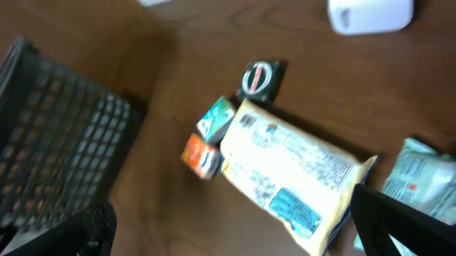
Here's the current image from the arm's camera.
required lateral move for the small barcode near (247, 120):
right
fingertip plane to the packet near (293, 173) (centimeters):
15.9
gripper lateral delta to the packet near (293, 173) (centimeters):
right: 8.1
the small barcode near (247, 120) along-axis offset from the jaw tips (centimeters):
24.1
